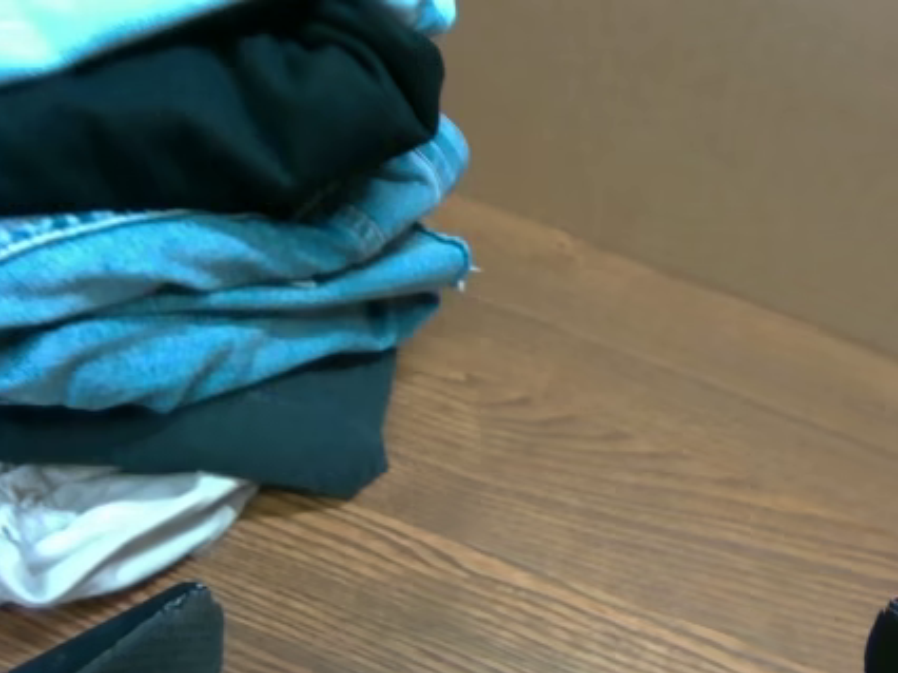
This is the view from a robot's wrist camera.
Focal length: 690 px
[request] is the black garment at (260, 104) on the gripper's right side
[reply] Nope
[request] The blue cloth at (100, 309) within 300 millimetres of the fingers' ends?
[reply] Yep
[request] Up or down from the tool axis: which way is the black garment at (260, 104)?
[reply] Up
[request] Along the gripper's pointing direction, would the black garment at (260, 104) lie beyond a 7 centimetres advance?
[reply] Yep
